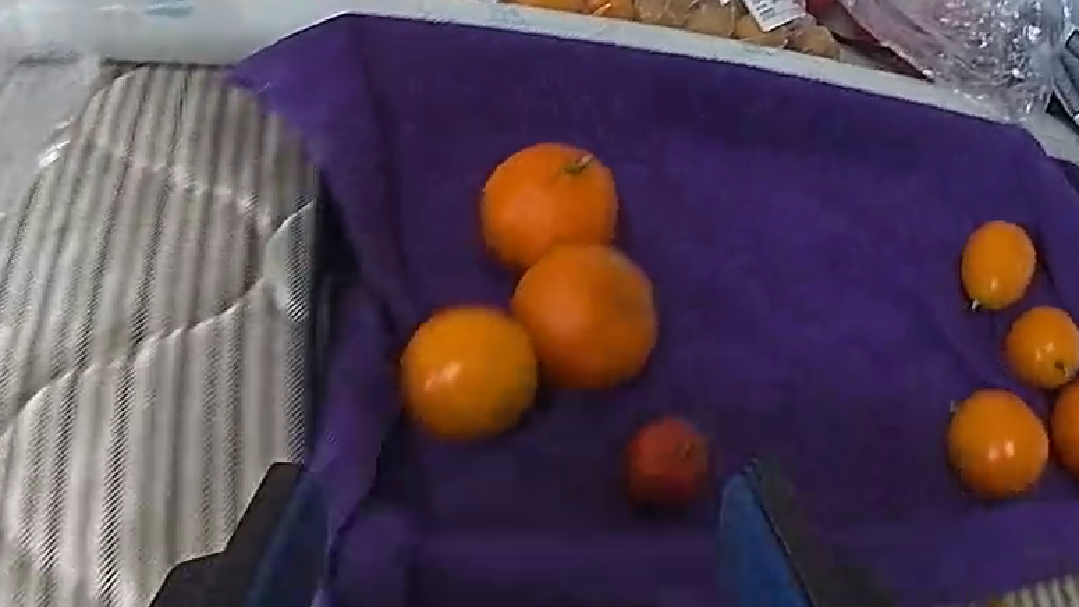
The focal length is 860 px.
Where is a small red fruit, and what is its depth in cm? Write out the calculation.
Pixel: (664, 462)
Edges: (666, 418), (666, 508)
Size in the image = 508 - 418 = 90 px
Physical size ≈ 2.4 cm
Depth = focal length * physical size / size in the image = 860 * 2.4 / 90 = 22.9 cm
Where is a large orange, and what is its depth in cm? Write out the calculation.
Pixel: (588, 305)
Edges: (556, 247), (622, 382)
Size in the image = sqrt((622 - 556)^2 + (382 - 247)^2) = 150 px
Physical size ≈ 4.1 cm
Depth = focal length * physical size / size in the image = 860 * 4.1 / 150 = 23.5 cm
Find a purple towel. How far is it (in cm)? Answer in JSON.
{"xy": [797, 223], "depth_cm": 31.7}
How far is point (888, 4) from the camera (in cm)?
38.7
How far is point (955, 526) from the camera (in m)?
0.197
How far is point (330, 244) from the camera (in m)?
0.232
